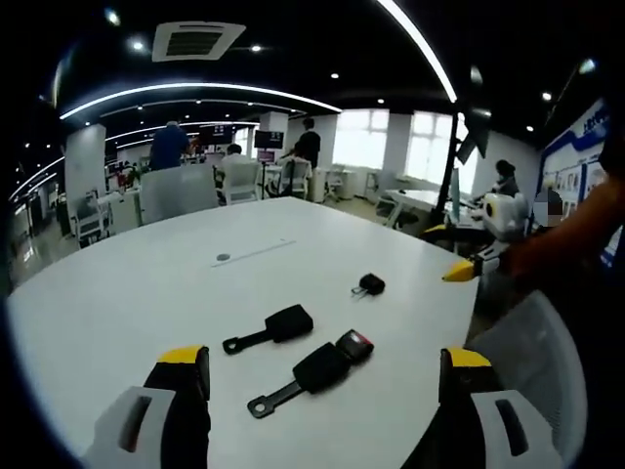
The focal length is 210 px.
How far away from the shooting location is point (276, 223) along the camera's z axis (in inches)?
32.64

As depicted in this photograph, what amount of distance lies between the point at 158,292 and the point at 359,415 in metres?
0.474

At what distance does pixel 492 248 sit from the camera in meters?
0.249

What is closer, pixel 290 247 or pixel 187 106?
pixel 290 247

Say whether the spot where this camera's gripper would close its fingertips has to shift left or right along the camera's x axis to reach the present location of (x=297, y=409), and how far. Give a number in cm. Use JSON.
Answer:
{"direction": "left", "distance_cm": 3.8}

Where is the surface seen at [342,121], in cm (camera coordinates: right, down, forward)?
(51.9, -355.2, 488.1)

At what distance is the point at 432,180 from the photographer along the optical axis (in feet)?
12.995

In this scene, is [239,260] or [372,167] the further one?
[372,167]

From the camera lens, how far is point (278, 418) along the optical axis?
0.194m

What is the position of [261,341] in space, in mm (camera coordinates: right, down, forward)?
(-103, 151, 308)

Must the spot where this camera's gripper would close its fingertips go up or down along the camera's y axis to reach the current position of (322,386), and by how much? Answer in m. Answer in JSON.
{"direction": "down", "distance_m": 0.130}

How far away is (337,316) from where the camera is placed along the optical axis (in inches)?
15.19

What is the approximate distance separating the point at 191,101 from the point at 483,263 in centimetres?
560.1

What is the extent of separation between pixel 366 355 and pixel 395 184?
15.743 feet

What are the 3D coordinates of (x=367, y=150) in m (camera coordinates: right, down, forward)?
(1.108, -2.495, 4.666)

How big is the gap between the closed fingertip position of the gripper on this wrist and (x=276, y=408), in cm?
18.5

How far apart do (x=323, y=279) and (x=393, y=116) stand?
200.17 inches

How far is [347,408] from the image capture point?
0.216 metres

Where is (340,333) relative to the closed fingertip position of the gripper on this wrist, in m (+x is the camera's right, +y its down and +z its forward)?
(0.026, 0.089, 0.230)

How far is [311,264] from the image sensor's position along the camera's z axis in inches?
21.96

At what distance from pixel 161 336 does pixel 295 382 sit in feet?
0.835

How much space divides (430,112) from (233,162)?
14.114 ft

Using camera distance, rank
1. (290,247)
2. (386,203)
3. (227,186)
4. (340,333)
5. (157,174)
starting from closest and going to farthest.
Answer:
(340,333) → (290,247) → (157,174) → (227,186) → (386,203)

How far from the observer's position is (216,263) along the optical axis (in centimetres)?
51.0

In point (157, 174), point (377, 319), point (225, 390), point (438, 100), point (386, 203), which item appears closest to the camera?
point (225, 390)

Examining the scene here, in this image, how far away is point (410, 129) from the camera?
3866 millimetres
